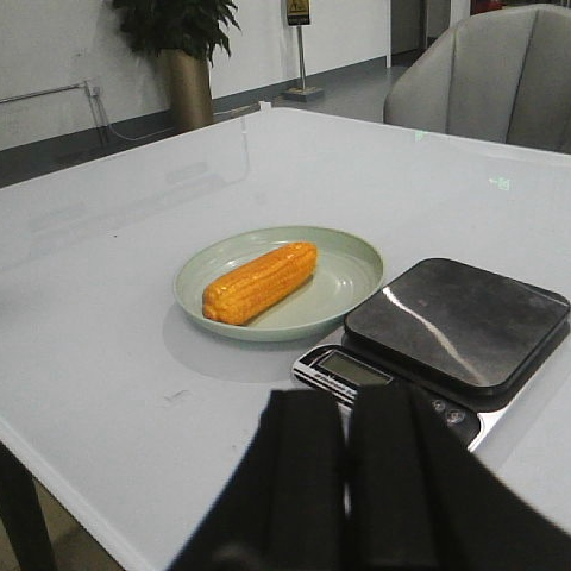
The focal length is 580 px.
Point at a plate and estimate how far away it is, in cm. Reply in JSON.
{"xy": [347, 276], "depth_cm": 57.3}
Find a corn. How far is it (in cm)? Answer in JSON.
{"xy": [255, 286], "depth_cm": 50.7}
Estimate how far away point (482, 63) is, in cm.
121.4
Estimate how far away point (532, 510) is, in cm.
7.7
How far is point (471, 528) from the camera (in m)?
0.072
